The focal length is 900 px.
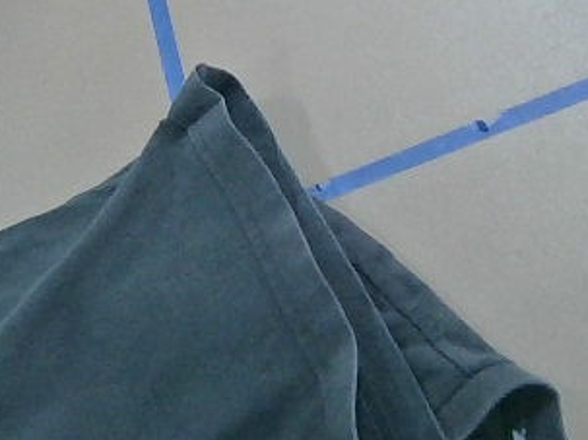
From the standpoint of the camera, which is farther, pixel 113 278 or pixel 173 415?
pixel 113 278

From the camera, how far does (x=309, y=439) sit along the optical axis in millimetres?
329

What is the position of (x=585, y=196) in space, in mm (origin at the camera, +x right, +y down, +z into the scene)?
(115, -9, 349)

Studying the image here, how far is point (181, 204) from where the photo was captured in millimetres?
398

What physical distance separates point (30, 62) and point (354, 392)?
0.270 m

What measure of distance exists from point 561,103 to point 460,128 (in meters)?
0.043

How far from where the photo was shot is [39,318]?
1.280ft

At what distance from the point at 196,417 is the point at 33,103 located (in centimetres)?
20.7

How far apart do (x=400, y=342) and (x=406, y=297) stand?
0.019 m

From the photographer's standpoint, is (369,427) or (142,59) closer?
(369,427)

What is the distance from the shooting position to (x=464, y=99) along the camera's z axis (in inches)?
15.28

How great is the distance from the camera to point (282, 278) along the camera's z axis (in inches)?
14.16

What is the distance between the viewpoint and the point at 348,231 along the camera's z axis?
367 mm

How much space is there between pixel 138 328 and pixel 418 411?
12.6 cm

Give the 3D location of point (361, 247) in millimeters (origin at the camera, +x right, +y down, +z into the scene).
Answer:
(28, 11, 362)

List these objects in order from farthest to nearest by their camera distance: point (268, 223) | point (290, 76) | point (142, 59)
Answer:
point (142, 59) > point (290, 76) > point (268, 223)

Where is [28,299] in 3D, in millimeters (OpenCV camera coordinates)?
(-114, 34, 394)

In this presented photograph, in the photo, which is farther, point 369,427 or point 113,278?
point 113,278

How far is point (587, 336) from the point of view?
12.70 inches

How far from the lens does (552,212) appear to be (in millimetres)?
350

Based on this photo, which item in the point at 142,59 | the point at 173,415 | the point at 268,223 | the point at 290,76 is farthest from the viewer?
the point at 142,59

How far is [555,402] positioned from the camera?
305mm

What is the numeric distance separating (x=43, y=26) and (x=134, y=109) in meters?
0.091
